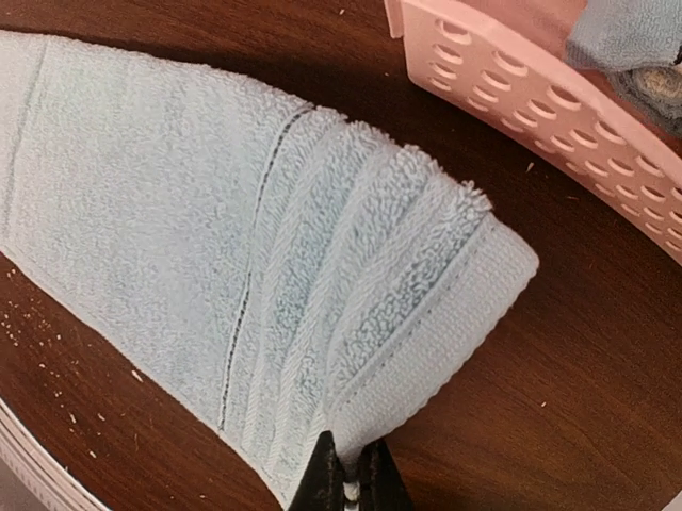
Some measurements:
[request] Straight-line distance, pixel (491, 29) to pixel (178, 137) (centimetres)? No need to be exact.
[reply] approx. 14 centimetres
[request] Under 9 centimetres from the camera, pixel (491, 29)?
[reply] yes
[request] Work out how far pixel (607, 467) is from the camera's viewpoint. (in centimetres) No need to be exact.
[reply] approx. 15 centimetres
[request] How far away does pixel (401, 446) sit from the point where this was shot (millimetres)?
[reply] approx. 163 millimetres
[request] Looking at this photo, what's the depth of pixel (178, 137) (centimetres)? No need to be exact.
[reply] approx. 15 centimetres
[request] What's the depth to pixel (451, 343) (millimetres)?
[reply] approx. 82 millimetres
